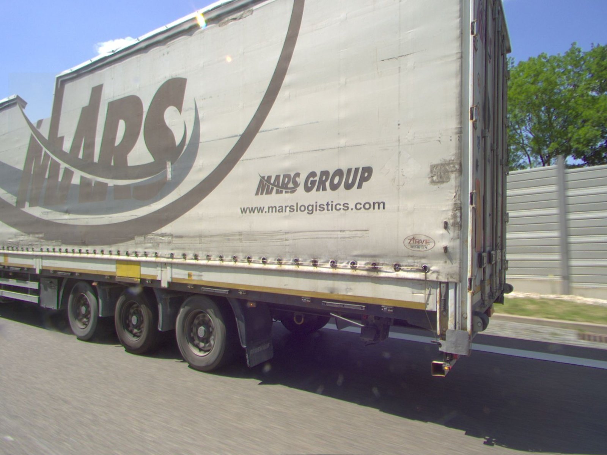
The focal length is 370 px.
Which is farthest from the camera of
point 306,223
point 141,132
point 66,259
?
point 66,259

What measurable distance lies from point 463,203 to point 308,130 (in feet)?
5.03

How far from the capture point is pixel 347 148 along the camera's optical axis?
10.6 ft

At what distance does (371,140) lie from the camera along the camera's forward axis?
308cm

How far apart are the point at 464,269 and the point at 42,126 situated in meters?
7.06

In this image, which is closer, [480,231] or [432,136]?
[480,231]

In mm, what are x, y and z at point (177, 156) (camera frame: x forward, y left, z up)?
(4514, 1489, 804)

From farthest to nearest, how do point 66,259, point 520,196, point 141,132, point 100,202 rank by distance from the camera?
point 66,259, point 100,202, point 141,132, point 520,196

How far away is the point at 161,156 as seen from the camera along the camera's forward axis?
467 centimetres

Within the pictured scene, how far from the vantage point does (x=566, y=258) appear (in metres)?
8.02

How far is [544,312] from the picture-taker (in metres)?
6.65

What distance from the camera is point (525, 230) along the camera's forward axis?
3.35 meters

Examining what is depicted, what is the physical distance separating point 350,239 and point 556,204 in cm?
731

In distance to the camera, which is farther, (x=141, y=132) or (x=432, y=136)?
(x=141, y=132)

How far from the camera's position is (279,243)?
357cm

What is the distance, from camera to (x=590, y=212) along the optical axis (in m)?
7.73

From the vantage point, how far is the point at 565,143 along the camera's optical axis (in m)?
28.9

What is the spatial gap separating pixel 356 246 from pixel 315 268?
46 cm

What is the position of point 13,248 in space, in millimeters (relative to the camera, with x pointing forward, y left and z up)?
(7053, 5265, -374)

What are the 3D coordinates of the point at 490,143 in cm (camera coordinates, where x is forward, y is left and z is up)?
(260, -134, 57)

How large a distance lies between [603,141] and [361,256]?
30582mm

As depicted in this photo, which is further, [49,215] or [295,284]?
[49,215]

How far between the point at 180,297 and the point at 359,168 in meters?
2.67
